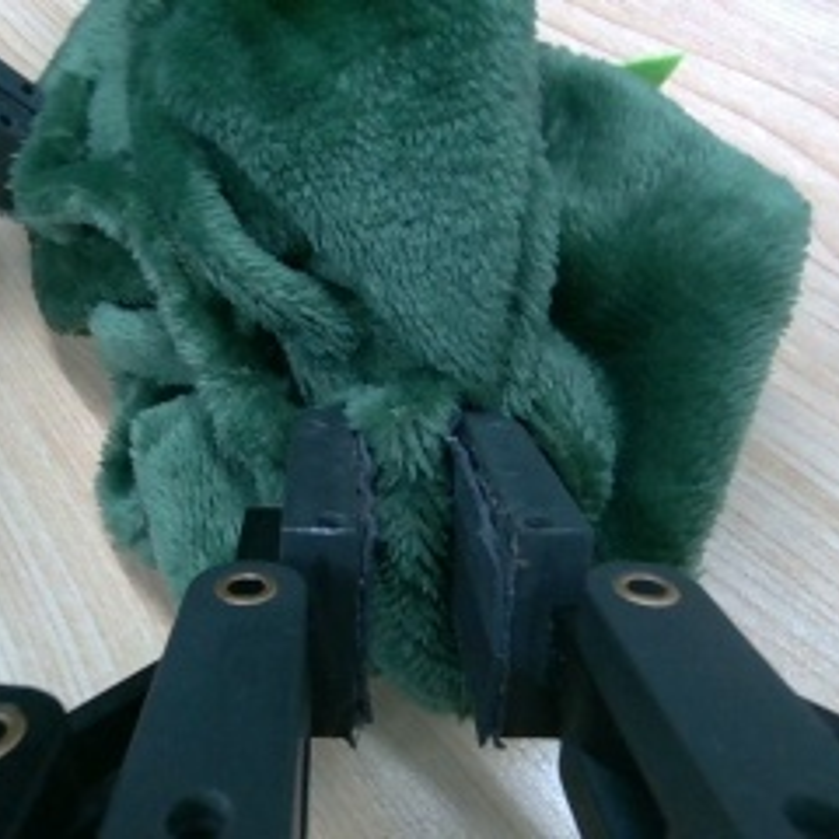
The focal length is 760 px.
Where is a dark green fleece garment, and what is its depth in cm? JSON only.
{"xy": [372, 211], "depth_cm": 11.0}
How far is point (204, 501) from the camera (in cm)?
10.2
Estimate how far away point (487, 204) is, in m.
0.109
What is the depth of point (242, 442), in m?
0.098
